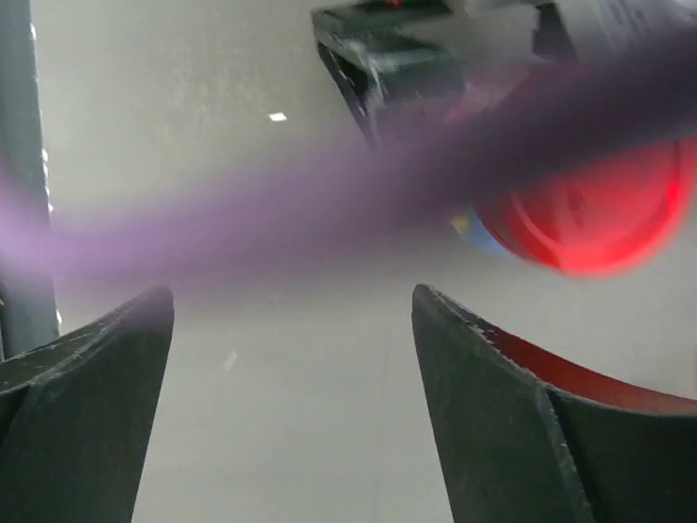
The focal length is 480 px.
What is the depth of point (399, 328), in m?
0.277
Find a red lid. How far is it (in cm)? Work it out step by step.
Pixel: (596, 219)
Endpoints: (583, 167), (619, 270)
Size in the image = sqrt((619 - 583)**2 + (270 - 167)**2) = 109 px
Real size ~ 3.3 cm
Distance = focal length * real size / size in the image = 480 * 3.3 / 109 = 14.5 cm
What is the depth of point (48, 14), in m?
0.228
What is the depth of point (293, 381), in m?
0.277
